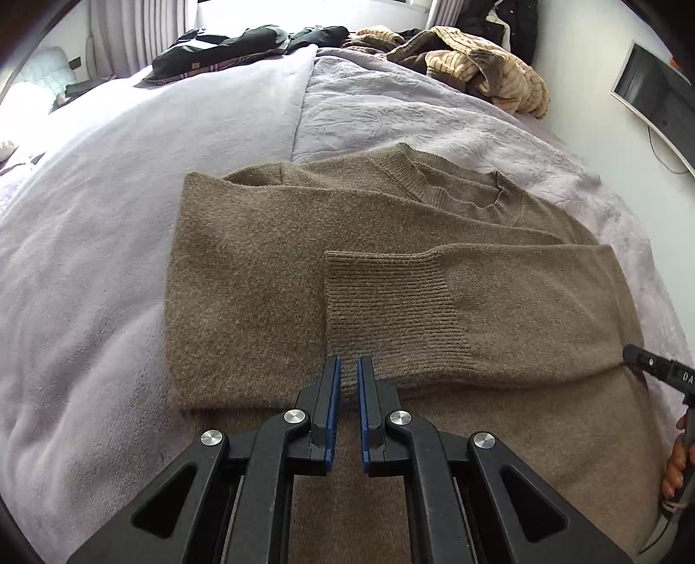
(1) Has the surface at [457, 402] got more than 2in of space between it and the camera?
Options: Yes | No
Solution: Yes
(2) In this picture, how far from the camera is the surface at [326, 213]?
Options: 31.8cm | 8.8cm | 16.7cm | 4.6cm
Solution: 16.7cm
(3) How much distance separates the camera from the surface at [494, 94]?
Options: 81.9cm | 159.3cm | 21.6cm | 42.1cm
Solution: 42.1cm
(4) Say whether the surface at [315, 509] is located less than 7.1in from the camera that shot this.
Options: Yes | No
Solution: Yes
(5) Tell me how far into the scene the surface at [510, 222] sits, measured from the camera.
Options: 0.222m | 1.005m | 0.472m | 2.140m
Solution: 0.222m
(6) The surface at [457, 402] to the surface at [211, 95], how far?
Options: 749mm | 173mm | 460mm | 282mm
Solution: 460mm
